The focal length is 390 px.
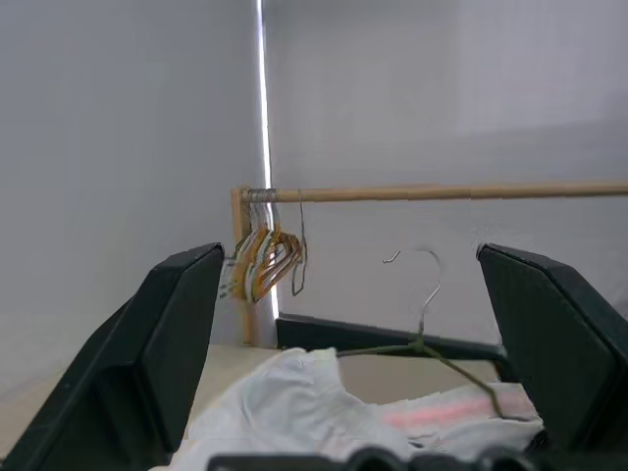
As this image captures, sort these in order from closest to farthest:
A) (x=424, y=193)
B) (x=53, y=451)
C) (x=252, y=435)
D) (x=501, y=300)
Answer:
(x=53, y=451), (x=501, y=300), (x=252, y=435), (x=424, y=193)

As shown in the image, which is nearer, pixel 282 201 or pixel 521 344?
pixel 521 344

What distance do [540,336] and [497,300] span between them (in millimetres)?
20

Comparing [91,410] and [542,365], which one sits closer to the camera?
[91,410]

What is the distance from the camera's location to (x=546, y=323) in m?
0.077

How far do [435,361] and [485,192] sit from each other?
1.040 ft

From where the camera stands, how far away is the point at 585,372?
6.6cm

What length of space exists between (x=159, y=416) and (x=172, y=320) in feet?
0.057

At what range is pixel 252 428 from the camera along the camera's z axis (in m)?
0.439

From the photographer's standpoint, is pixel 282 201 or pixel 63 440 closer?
pixel 63 440

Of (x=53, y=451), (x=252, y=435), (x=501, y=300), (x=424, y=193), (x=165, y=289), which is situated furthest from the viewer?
(x=424, y=193)

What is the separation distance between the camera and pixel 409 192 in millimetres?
725

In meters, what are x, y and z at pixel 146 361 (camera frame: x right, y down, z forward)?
(-0.027, 0.020, 0.062)

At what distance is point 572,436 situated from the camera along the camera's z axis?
7.0 cm

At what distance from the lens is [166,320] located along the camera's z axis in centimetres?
6.8

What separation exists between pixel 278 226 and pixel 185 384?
731mm

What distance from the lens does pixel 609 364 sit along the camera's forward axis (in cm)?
6.1

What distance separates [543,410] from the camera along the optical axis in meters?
0.081

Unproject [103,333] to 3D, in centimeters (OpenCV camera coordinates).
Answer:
(-3.6, 1.6, 6.6)

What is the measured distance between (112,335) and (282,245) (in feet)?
2.586

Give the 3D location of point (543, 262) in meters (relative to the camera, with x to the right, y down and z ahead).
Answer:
(0.050, 0.005, 0.082)

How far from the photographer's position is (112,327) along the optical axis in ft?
0.217
